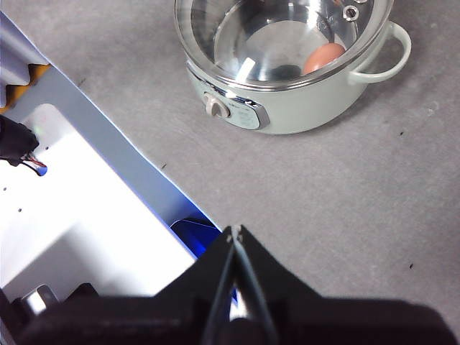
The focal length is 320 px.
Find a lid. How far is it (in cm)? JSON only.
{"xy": [257, 44], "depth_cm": 46.4}
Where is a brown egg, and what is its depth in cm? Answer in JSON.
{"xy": [328, 52], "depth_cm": 38.4}
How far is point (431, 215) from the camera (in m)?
0.389
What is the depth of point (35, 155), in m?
0.507
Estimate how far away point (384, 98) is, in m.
0.437
